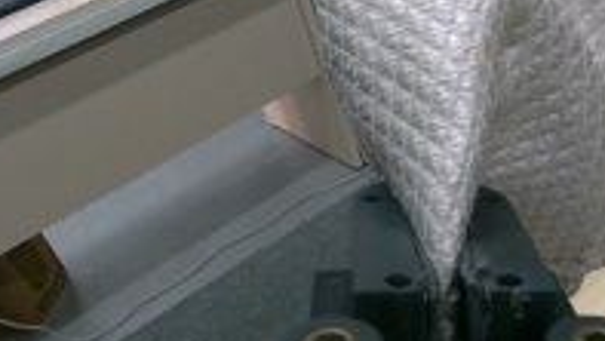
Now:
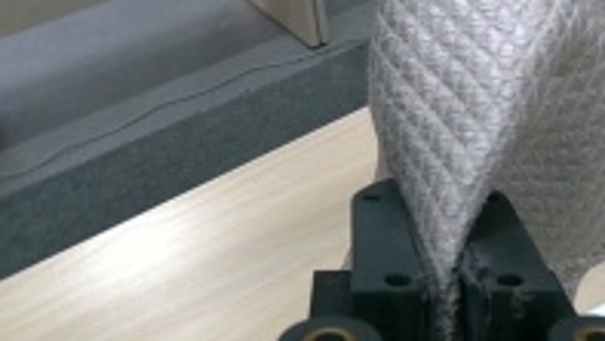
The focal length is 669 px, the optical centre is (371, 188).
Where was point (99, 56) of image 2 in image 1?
[159, 209]
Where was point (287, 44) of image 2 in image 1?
[332, 169]
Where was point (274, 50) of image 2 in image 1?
[322, 177]
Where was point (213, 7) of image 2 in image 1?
[257, 144]
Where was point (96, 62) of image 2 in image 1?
[157, 215]
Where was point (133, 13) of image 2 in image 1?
[184, 163]
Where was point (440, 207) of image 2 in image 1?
moved
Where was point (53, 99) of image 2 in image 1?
[123, 257]
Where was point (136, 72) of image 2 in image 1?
[195, 218]
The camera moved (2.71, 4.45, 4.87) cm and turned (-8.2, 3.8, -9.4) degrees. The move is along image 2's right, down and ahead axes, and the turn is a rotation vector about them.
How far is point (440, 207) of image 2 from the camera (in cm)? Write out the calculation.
Same point in image 1: it moved, so can't triangulate
Depth by eye: about 9.0 cm
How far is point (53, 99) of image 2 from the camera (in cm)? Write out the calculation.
Same point in image 1: (123, 257)
Lens distortion: small
Without the rotation = (123, 257) rotated by (8.2, -3.8, 9.4) degrees = (71, 116)
Parallax in x = 71 - 53 = 18 px
Pixels from centre = 71 - 371 = -300 px
Depth = (focal length * move right - pixels from centre * move ahead) / parallax = (669 * 2.71 - (-300) * 4.87) / 18 = (1812.99 - (-1461)) / 18 = 3273.99 / 18 = 181.9 cm
